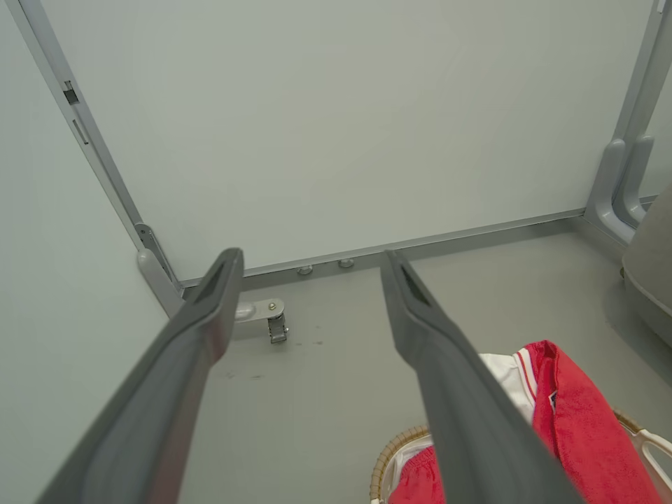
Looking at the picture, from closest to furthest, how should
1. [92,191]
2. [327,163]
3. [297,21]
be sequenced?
[92,191] → [297,21] → [327,163]

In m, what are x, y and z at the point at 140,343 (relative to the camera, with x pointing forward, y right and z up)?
(0.493, -0.295, -0.139)

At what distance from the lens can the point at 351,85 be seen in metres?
0.553

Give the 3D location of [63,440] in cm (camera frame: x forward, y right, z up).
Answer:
(31.5, -27.4, -19.2)

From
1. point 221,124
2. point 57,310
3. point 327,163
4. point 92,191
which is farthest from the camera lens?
point 327,163

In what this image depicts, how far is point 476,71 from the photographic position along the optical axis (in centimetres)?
57.9

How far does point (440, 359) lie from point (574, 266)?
852 millimetres

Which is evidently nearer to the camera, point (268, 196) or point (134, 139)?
point (134, 139)

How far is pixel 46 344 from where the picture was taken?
1.028ft

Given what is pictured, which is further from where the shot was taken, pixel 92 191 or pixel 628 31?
pixel 628 31

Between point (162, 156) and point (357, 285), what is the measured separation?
48.2 centimetres

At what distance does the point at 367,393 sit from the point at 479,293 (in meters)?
0.323

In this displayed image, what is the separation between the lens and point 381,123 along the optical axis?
0.601m

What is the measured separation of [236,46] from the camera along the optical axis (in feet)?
1.585

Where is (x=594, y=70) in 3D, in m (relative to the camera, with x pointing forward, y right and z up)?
(0.617, 0.460, 0.323)

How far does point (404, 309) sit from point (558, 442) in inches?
15.11

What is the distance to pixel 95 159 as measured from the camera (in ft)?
1.451

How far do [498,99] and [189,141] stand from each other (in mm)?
546

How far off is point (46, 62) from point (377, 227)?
604 millimetres

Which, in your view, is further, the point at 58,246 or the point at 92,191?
the point at 92,191

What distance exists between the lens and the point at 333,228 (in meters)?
0.717

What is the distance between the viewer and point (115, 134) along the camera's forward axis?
0.519 meters

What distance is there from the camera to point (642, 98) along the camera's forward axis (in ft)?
2.207
